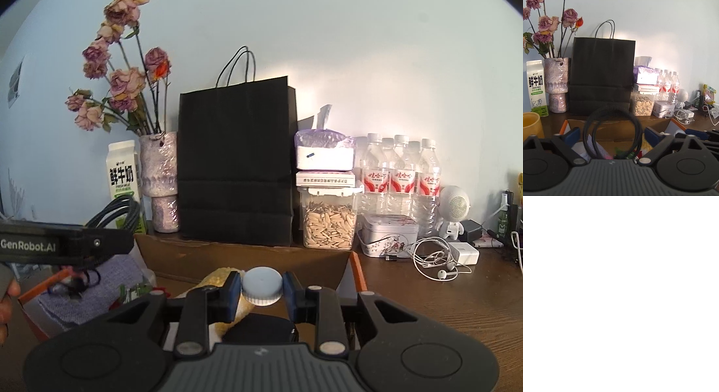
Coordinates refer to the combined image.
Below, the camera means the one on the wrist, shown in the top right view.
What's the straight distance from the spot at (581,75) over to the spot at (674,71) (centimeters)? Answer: 52.7
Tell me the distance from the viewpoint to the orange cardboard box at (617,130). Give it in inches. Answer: 12.3
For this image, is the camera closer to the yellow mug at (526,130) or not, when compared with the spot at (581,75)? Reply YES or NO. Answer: YES
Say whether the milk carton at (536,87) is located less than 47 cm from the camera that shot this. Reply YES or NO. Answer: YES
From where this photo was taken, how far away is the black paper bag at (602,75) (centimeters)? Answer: 43.6
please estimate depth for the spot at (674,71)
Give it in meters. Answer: 0.615
